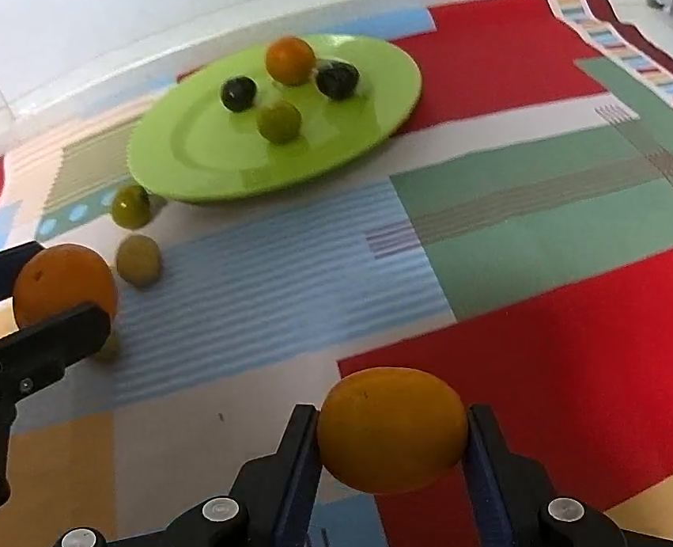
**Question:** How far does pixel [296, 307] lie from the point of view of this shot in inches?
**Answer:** 9.1

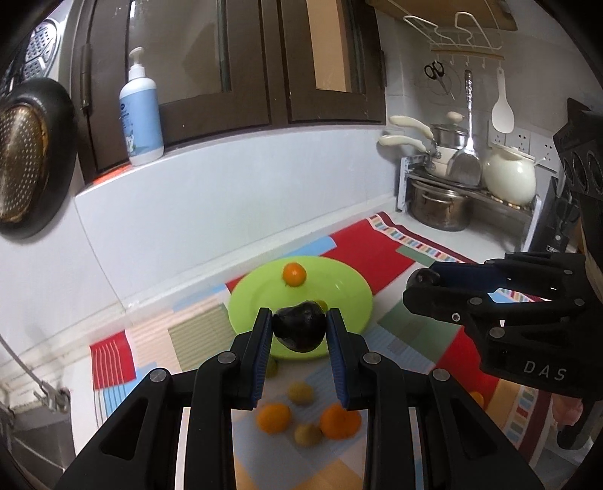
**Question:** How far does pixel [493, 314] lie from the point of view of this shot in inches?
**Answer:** 2.9

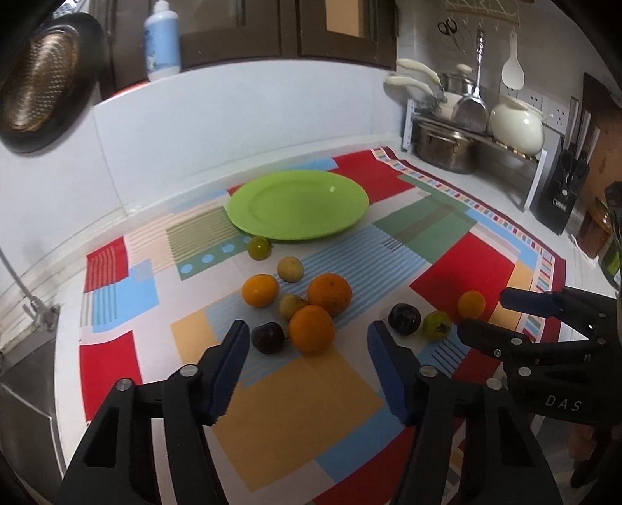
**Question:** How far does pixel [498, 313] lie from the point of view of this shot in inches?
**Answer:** 8.3

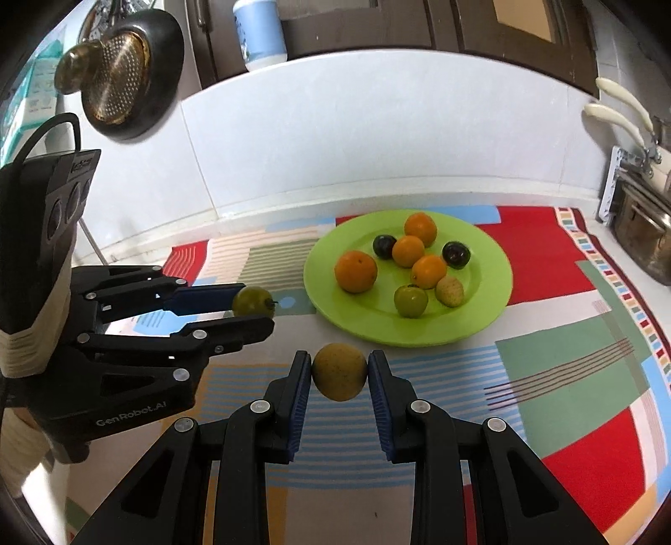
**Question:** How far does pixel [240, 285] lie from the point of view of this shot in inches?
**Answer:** 6.3

